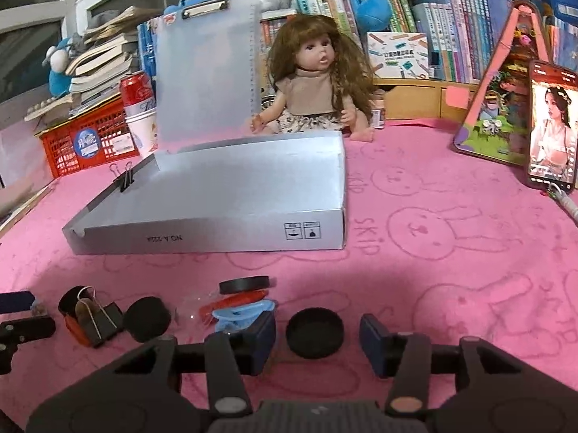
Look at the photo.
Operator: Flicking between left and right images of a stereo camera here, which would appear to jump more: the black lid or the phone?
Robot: the black lid
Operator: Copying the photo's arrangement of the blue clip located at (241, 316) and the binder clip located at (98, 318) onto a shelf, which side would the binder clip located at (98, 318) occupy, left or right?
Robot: left
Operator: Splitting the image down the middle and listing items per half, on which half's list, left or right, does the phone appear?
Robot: right
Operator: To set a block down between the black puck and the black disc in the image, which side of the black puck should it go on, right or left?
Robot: right
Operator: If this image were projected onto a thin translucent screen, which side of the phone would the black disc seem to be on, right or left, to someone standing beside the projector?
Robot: left
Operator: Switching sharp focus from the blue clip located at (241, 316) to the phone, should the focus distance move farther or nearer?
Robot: farther
